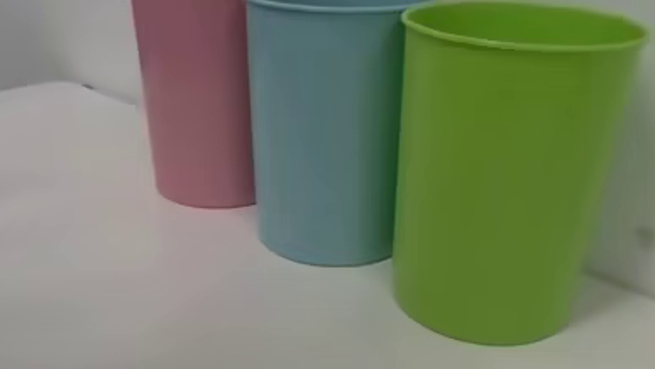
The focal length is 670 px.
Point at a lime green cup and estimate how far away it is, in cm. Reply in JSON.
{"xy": [506, 144], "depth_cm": 42.4}
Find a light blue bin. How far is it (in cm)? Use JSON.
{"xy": [325, 77], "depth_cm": 50.9}
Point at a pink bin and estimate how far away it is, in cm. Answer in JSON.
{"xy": [190, 36], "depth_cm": 60.2}
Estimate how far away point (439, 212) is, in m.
0.47
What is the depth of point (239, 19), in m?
0.59
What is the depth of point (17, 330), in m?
0.51
